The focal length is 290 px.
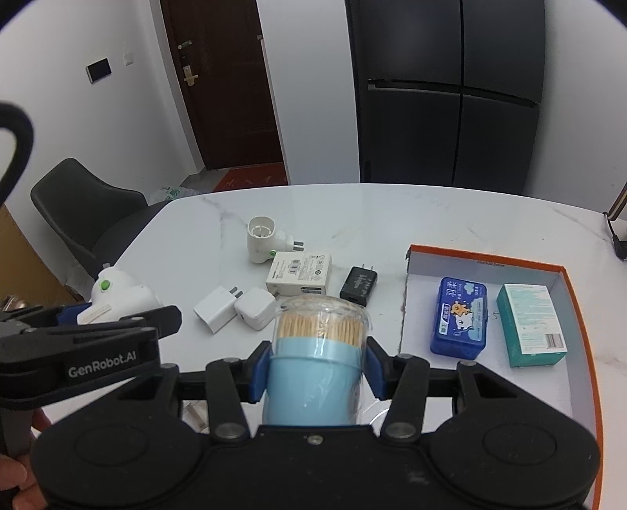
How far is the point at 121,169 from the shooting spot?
147.9cm

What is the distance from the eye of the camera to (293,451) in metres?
0.05

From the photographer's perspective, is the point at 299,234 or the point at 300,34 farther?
the point at 300,34

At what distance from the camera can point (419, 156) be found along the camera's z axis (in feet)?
3.88

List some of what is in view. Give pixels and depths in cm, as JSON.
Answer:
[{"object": "blue toothpick jar", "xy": [314, 360], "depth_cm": 11.0}, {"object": "teal carton", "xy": [531, 324], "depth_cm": 26.1}, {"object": "white marble table", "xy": [391, 212], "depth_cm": 47.8}, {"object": "blue case", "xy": [459, 317], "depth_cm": 28.3}, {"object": "orange-rimmed box", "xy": [489, 261], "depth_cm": 32.3}, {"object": "white labelled box", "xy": [300, 272], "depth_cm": 37.0}]

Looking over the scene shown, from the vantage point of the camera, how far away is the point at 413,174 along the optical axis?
1262 mm

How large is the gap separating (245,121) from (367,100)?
4.194ft

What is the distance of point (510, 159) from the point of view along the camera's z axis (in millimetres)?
1068

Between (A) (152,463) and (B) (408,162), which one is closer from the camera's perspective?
(A) (152,463)

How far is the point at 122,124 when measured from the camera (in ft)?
4.62

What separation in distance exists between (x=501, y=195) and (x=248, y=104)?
1.97 m

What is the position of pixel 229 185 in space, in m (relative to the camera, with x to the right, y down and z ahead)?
(-0.658, -0.701, 2.108)

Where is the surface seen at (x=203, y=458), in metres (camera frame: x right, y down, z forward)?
(-0.022, 0.035, 0.046)

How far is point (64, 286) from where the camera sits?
3.658ft

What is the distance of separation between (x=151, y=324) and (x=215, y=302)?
205 mm

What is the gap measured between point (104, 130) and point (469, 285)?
1.97 metres

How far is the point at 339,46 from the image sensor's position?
2.851 feet
